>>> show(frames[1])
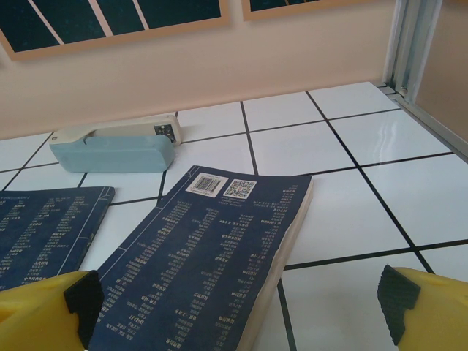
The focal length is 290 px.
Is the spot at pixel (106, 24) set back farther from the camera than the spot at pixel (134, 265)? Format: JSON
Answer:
{"value": true}
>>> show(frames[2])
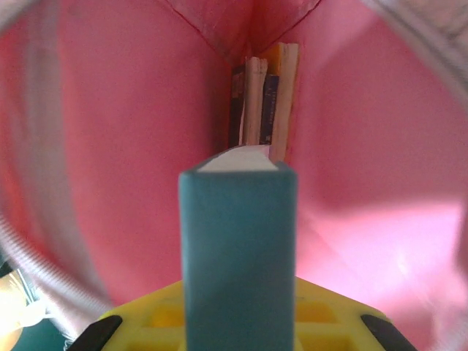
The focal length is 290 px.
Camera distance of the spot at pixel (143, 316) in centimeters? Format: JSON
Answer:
{"value_cm": 6.4}
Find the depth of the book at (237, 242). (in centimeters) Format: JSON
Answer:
{"value_cm": 4.8}
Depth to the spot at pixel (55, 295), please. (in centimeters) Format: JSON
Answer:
{"value_cm": 12.6}
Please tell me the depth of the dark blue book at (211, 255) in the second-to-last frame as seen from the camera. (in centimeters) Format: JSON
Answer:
{"value_cm": 21.4}
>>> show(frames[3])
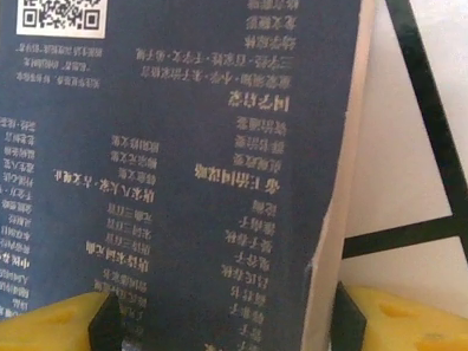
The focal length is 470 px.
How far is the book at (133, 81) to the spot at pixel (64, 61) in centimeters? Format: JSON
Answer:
{"value_cm": 1.7}
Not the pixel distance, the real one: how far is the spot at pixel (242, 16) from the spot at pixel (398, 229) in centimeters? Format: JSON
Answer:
{"value_cm": 5.0}
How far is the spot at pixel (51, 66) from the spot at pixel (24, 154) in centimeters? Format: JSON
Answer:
{"value_cm": 2.1}
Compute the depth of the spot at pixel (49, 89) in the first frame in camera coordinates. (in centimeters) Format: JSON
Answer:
{"value_cm": 44.9}
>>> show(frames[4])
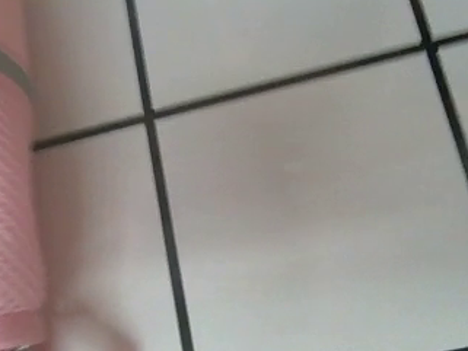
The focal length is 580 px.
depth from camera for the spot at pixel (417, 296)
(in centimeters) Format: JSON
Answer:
{"value_cm": 17.5}
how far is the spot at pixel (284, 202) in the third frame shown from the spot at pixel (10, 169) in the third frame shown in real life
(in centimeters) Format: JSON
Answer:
{"value_cm": 6.4}
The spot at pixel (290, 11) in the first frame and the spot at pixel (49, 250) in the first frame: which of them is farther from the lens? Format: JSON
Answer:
{"value": "spot at pixel (290, 11) in the first frame"}
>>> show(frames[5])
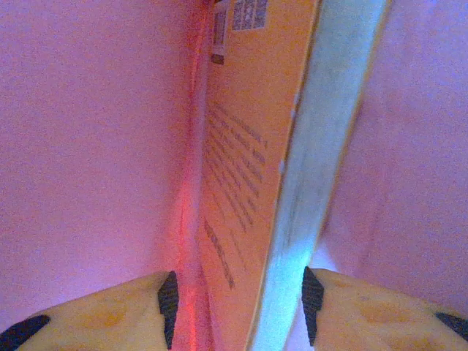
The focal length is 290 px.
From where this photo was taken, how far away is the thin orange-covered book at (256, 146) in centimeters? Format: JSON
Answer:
{"value_cm": 10.1}
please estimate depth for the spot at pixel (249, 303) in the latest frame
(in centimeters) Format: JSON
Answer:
{"value_cm": 10.7}
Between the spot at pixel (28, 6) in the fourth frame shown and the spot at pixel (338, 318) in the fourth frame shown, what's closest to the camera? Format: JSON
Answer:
{"value": "spot at pixel (338, 318) in the fourth frame shown"}
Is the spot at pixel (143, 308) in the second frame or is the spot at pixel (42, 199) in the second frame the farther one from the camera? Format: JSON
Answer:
{"value": "spot at pixel (42, 199) in the second frame"}
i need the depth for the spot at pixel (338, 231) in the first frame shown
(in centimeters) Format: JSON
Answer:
{"value_cm": 22.6}
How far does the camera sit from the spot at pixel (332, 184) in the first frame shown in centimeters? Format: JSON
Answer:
{"value_cm": 26.9}
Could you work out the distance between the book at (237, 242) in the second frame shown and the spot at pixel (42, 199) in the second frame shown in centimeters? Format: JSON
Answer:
{"value_cm": 12.0}
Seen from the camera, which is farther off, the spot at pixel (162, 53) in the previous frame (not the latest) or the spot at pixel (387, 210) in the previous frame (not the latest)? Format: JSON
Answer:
{"value": "spot at pixel (162, 53) in the previous frame (not the latest)"}
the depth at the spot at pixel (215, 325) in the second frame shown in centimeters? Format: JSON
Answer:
{"value_cm": 4.9}
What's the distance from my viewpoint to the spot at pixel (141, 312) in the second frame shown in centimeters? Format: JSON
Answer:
{"value_cm": 6.6}
